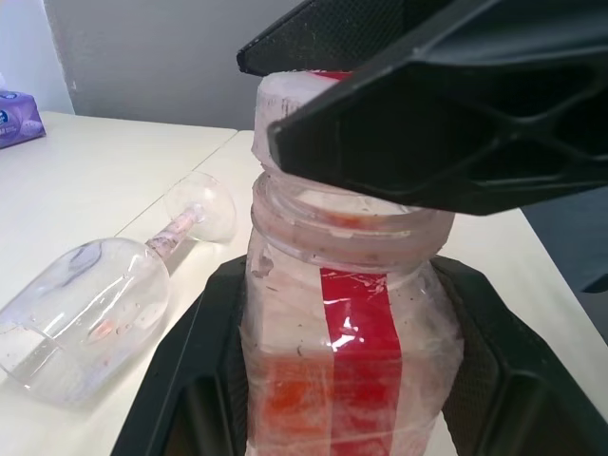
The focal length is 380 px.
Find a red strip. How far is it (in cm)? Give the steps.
Pixel: (364, 337)
Edge pixels: (334, 363), (401, 359)
Apparent size = √((401 - 334)² + (363 - 359)²) = 67 px
Actual size ≈ 1.1 cm
Distance = focal length · actual size / apparent size = 380 · 1.1 / 67 = 6.2 cm
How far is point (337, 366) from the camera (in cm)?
6.0
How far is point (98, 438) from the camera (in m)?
0.188
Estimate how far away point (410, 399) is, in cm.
6.5
